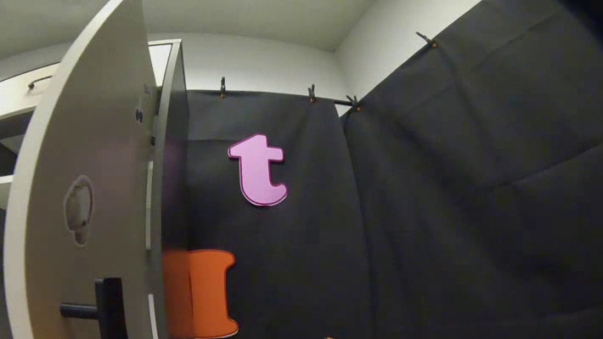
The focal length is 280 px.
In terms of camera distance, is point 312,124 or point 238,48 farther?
point 238,48

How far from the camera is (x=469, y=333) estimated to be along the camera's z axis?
1.547 feet

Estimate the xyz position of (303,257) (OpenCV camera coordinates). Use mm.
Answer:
(12, 307, 808)

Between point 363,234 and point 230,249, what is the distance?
44.9 cm

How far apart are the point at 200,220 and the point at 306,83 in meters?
1.422

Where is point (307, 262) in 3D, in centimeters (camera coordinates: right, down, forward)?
(2.4, 32.4, 80.3)

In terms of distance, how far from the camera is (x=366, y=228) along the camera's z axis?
0.919 m

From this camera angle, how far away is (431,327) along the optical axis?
58.0cm

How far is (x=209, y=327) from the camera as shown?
25.00 inches

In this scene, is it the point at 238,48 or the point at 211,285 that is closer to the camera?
the point at 211,285

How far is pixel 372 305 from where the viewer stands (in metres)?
0.774

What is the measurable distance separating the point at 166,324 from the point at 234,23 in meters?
2.230

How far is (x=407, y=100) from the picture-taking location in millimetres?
880

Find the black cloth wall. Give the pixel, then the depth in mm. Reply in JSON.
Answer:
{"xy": [472, 227], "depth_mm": 587}

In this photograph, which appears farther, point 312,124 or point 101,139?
point 312,124

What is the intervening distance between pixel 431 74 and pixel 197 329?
3.806 ft

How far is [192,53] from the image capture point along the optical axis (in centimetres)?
169.2

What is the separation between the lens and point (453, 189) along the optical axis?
0.669 meters
